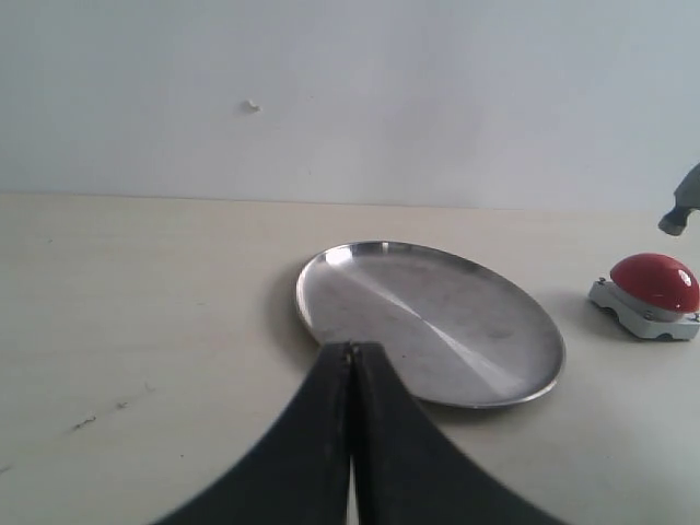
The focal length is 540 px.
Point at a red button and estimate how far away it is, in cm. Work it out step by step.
Position in the image: (652, 278)
Opposite edges: (649, 303), (665, 256)
Span in the image = sqrt((665 - 649)^2 + (303 - 256)^2) = 50 px
Real span: about 5.4 cm
Distance = focal length * real span / span in the image = 540 * 5.4 / 50 = 58.3 cm
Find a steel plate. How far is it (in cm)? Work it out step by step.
Position in the image: (467, 339)
Opposite edges: (314, 257), (551, 386)
Span in the image = sqrt((551 - 314)^2 + (386 - 257)^2) = 270 px
Real span: about 26.0 cm
Distance = focal length * real span / span in the image = 540 * 26.0 / 270 = 52.0 cm
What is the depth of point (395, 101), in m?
0.698
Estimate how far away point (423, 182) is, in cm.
77.9
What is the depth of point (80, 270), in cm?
50.0
